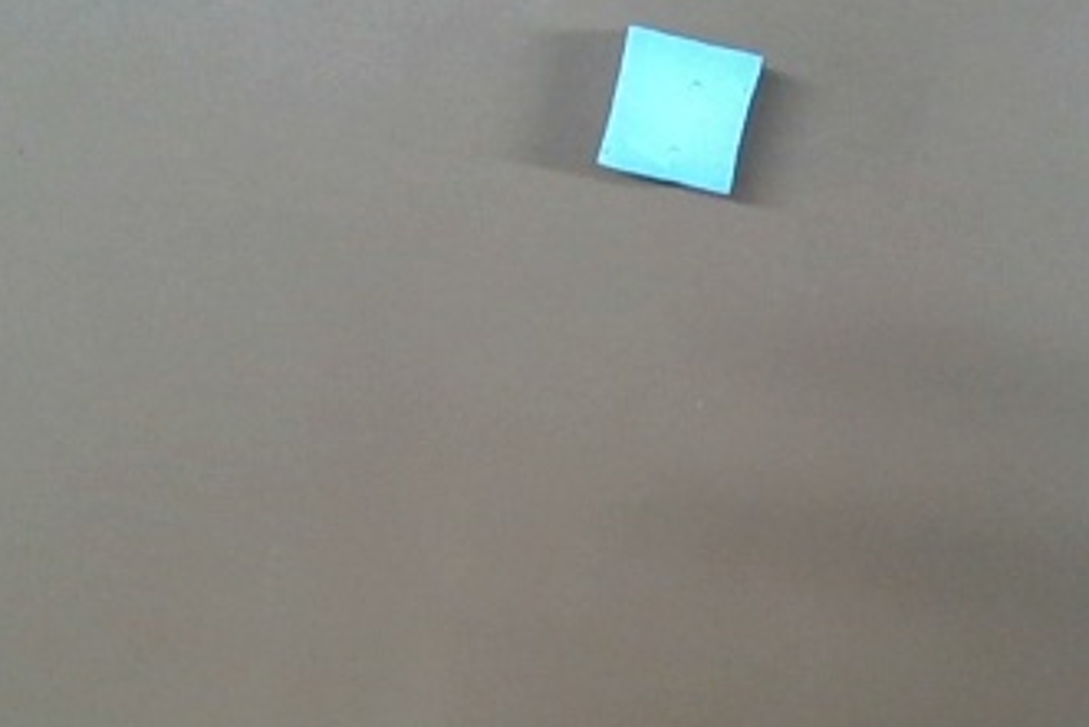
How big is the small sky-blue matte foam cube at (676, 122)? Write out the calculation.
Physical size ≈ 6.1 cm
Opposite edges: (663, 178), (697, 40)
Apparent size = √((697 - 663)² + (178 - 40)²) = 142 px
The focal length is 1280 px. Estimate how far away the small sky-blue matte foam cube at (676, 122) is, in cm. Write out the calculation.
Distance = focal length · physical size / apparent size = 1280 · 6.1 / 142 = 55.0 cm
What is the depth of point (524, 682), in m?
0.68
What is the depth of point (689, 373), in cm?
64.3
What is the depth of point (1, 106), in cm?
61.7
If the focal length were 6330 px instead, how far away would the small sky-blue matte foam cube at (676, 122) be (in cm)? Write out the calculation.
Distance = focal length · physical size / apparent size = 6330 · 6.1 / 142 = 271.9 cm
